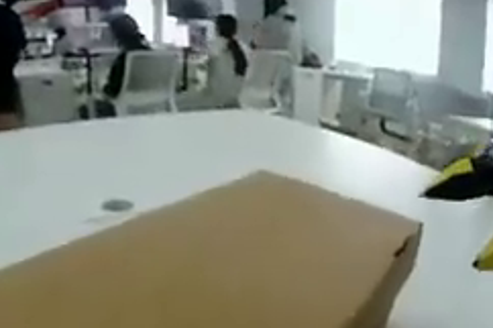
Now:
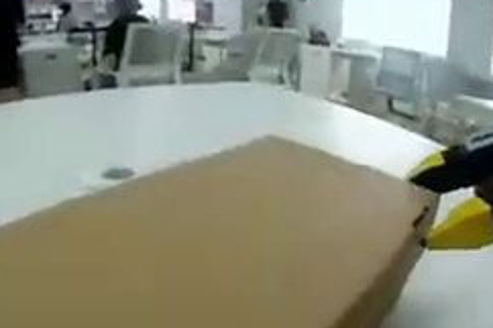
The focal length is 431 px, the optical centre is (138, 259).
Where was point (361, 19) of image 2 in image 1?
[354, 41]
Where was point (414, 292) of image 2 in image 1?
[401, 316]
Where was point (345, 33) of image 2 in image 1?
[337, 55]
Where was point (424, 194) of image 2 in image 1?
[409, 225]
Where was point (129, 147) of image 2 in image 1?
[129, 178]
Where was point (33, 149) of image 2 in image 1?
[35, 179]
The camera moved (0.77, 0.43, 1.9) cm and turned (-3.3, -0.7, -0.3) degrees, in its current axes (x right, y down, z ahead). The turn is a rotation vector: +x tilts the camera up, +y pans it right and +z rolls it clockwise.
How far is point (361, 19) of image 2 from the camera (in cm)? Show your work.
Same point in image 1: (354, 41)
Lens distortion: too large to triangulate
Depth ≈ 425.5 cm
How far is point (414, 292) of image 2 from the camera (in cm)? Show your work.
Same point in image 1: (401, 316)
Lens distortion: too large to triangulate
Depth ≈ 30.3 cm
